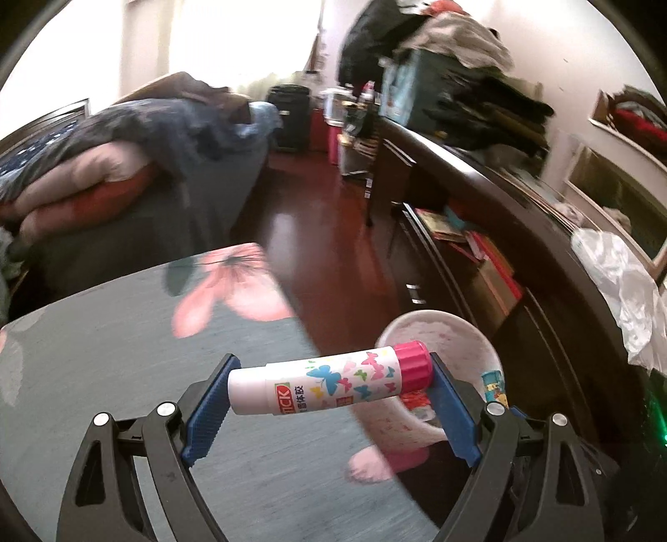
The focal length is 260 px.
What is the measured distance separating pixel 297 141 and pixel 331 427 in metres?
2.65

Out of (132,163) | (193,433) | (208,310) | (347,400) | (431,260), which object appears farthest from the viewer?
(431,260)

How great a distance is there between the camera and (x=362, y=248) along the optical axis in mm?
1301

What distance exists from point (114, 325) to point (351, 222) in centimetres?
138.1

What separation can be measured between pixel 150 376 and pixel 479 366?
47.8cm

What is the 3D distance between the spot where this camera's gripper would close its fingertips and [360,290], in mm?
961

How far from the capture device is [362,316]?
98.8 centimetres

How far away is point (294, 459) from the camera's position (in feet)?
0.55

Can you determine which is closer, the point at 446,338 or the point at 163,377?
the point at 163,377

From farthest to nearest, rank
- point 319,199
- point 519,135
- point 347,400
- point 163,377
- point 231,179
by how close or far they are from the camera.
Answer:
1. point 319,199
2. point 231,179
3. point 519,135
4. point 163,377
5. point 347,400

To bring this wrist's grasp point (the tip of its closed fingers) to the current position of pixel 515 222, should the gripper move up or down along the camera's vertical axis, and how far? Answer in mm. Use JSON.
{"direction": "up", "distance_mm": 146}

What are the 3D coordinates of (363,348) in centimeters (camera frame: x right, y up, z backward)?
(11.9, -22.0, -88.4)

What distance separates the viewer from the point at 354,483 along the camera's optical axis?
6.13 inches

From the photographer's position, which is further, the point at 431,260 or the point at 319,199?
the point at 319,199

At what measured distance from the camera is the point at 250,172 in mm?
1209

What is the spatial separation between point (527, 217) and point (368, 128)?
135.9 centimetres

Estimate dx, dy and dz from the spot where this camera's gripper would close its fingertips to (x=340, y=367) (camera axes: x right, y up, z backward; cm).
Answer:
(0.4, 0.2, 3.1)

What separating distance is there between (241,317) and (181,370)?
0.09m

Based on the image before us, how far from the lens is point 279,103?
1.98 meters

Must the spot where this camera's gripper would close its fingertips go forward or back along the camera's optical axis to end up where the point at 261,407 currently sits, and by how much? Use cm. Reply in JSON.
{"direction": "back", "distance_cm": 3.8}

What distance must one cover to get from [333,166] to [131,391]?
2.35 meters

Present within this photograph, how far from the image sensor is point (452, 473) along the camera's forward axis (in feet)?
1.54

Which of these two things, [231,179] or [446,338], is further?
[231,179]

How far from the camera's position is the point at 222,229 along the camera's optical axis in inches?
33.45

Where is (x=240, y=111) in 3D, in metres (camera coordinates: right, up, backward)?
(-0.312, 0.610, -0.700)

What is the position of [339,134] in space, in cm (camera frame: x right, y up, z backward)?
(7.7, 129.6, -190.4)

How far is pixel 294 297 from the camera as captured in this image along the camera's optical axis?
1.03 meters
